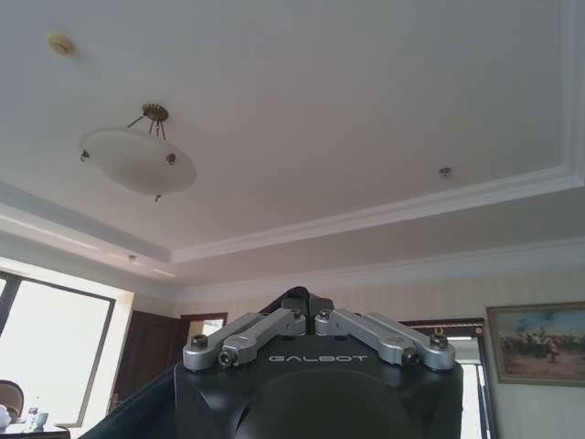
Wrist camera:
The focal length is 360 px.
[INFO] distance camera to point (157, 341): 4.94 m
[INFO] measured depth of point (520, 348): 2.84 m
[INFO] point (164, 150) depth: 1.71 m
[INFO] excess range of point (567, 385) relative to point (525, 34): 1.14 m
